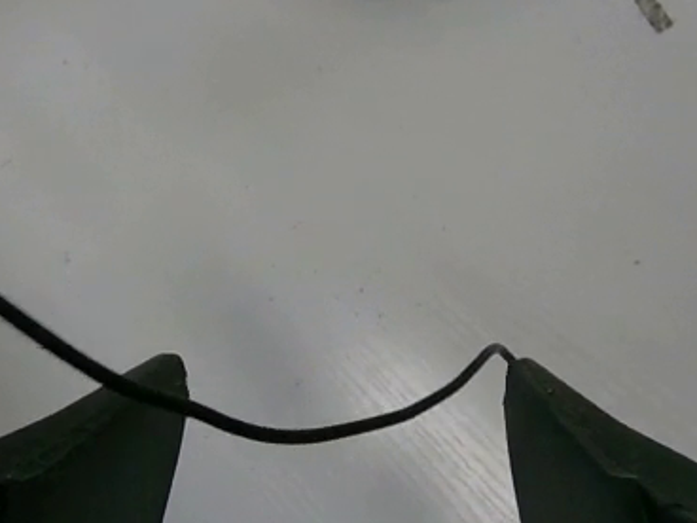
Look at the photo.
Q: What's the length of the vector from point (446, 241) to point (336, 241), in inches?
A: Estimated: 2.2in.
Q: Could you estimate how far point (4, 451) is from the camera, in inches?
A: I'd estimate 3.7in.
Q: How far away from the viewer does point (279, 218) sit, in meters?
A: Roughly 0.379m.
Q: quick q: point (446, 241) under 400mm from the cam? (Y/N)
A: Y
